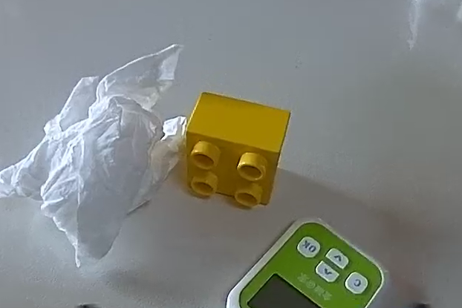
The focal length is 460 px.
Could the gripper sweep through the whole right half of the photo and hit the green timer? Yes
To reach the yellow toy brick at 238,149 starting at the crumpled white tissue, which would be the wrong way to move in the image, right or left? Left
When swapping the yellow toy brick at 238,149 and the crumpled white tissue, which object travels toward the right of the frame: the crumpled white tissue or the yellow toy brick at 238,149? The crumpled white tissue
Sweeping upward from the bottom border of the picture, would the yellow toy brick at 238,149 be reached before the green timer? No
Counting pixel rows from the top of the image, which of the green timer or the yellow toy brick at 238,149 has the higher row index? The green timer
